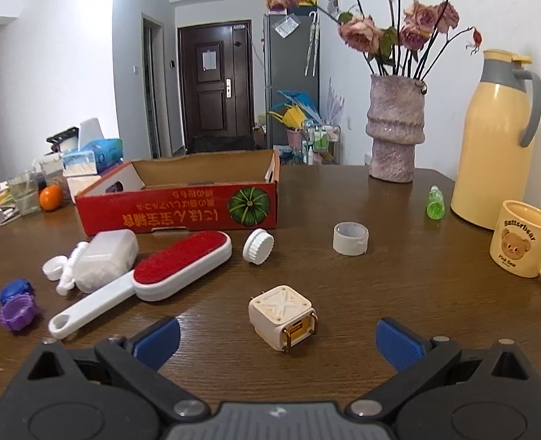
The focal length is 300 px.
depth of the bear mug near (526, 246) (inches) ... 11.1
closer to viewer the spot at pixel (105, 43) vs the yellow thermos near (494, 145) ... yellow thermos near (494, 145)
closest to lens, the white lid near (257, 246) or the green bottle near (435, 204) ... white lid
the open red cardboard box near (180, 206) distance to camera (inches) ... 16.6
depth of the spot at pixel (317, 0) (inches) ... 98.9
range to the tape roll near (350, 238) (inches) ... 14.1
